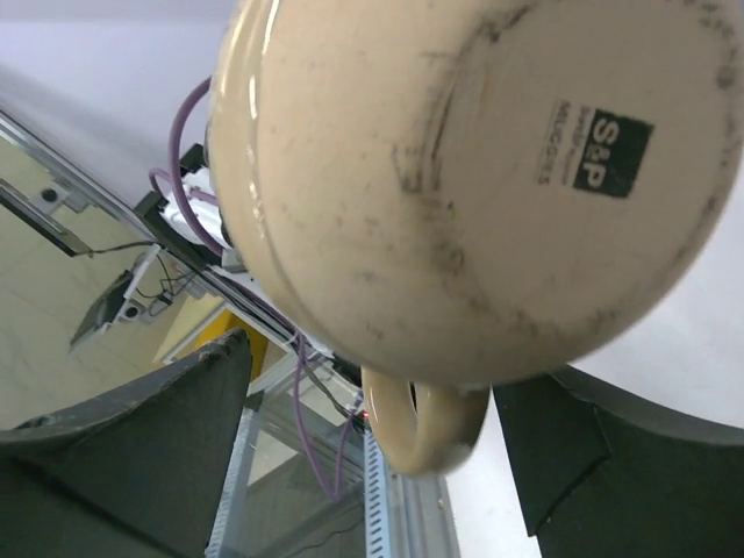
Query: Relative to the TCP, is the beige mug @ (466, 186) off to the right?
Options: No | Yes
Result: Yes
